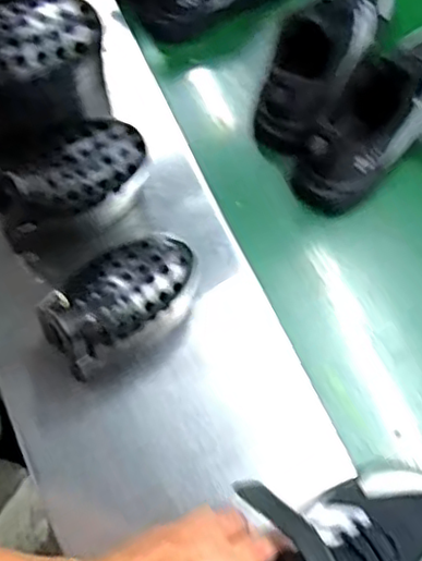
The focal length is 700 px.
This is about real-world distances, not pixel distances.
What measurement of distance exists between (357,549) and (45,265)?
1.200 ft

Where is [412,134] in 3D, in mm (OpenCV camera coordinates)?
(186, -135, 627)

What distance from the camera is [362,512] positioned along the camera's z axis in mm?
507

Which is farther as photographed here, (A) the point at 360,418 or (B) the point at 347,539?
(A) the point at 360,418

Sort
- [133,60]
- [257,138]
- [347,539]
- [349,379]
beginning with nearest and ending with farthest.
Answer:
1. [347,539]
2. [349,379]
3. [257,138]
4. [133,60]

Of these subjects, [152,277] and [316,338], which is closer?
[152,277]

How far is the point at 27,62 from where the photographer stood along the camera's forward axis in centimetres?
51.9

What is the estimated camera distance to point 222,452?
58.8 cm

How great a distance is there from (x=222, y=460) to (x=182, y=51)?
0.422m

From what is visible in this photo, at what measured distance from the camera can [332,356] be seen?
24.94 inches

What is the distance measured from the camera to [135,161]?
56.9 centimetres

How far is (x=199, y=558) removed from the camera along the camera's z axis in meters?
0.437

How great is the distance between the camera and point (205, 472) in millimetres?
582

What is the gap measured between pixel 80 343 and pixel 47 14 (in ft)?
0.827

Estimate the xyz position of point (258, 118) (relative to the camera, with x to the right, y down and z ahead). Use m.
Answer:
(0.048, -0.161, 0.682)

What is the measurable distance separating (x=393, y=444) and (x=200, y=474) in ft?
0.533

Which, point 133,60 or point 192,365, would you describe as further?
point 133,60

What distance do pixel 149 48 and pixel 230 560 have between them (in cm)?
58.4

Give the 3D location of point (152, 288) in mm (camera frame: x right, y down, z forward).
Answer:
(-44, 5, 535)

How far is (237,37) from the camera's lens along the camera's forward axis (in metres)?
0.731

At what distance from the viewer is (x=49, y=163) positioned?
0.537 m

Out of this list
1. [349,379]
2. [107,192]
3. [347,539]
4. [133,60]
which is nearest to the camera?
[347,539]

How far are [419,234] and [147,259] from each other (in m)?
0.263
